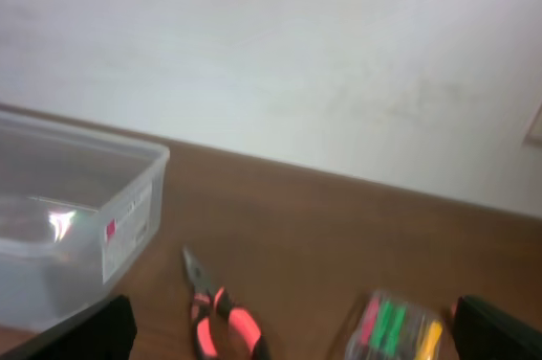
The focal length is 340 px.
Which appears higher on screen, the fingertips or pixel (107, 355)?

the fingertips

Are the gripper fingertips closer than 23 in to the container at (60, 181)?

yes

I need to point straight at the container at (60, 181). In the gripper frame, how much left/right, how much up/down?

left 10.7 in / down 3.4 in

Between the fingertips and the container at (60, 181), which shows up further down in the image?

the fingertips

